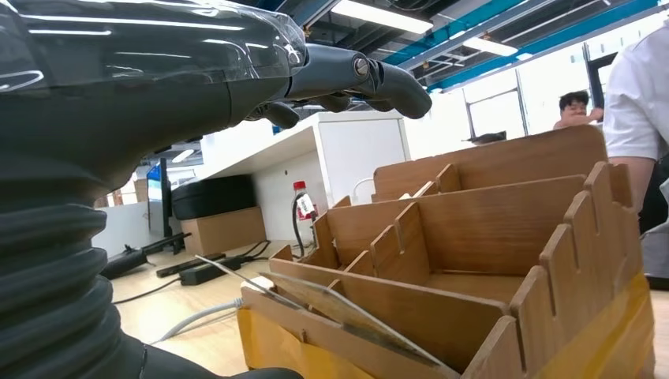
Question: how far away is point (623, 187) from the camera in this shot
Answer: roughly 6.6 in

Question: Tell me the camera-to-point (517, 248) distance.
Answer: roughly 7.8 in

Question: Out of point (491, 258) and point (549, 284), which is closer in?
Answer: point (549, 284)

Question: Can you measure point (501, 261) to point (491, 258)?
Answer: roughly 0.2 in

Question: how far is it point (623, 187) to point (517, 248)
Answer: roughly 2.3 in

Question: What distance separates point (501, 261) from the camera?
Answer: roughly 8.1 in

